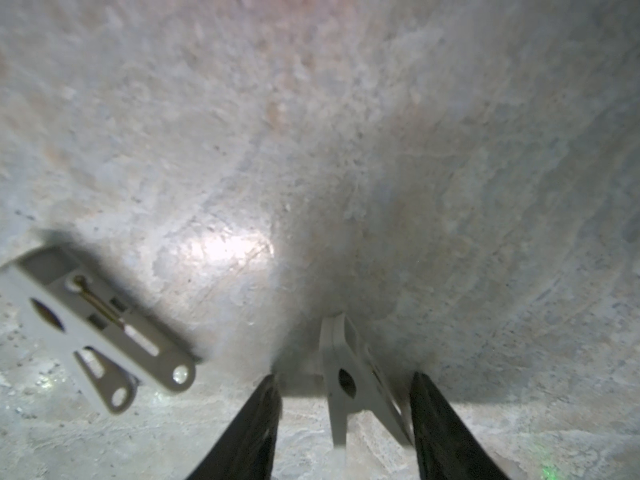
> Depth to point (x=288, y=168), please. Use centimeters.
7.2 cm
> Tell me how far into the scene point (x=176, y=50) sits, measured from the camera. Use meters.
0.064 m
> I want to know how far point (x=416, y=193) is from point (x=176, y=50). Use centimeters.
6.6 cm
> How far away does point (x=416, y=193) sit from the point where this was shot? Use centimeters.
7.1 cm
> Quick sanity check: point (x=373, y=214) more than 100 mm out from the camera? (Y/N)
N
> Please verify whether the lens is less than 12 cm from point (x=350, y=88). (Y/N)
Y
